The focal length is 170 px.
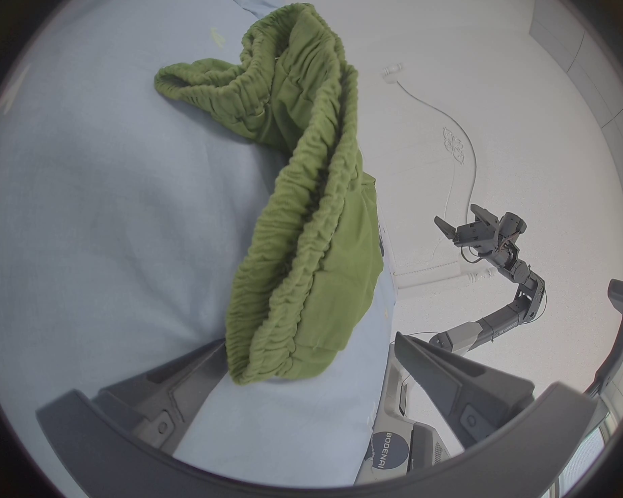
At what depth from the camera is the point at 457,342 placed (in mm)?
336

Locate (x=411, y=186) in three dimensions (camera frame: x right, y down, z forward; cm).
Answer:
(52.5, -33.0, 82.0)

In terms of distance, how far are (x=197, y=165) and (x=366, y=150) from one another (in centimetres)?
106.2

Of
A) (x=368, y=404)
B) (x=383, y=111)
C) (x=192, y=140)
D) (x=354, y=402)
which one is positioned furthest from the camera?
(x=383, y=111)

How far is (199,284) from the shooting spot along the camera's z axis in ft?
0.24

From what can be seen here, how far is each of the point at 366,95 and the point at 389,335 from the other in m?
1.34

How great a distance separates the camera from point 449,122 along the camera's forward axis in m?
0.68

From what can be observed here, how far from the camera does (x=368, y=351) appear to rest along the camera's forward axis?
0.925 ft

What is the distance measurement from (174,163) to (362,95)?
1328mm

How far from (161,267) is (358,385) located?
27.1 centimetres

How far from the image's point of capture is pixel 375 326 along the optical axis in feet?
1.18

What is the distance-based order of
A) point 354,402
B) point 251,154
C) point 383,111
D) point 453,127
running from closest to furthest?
point 251,154, point 354,402, point 453,127, point 383,111

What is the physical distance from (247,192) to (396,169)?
3.197 ft

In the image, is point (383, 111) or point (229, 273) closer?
point (229, 273)

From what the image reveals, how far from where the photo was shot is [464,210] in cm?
70.2

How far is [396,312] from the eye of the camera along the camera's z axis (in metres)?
0.82

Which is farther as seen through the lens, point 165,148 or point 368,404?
point 368,404

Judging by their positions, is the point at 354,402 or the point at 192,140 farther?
the point at 354,402

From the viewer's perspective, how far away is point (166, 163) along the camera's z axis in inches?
2.57

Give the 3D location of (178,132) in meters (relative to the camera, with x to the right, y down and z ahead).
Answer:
(-0.074, -0.065, 0.071)

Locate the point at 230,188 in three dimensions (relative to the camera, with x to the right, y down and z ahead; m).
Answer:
(-0.051, -0.038, 0.101)

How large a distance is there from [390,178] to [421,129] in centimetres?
35.2

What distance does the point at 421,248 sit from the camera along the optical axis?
816 mm
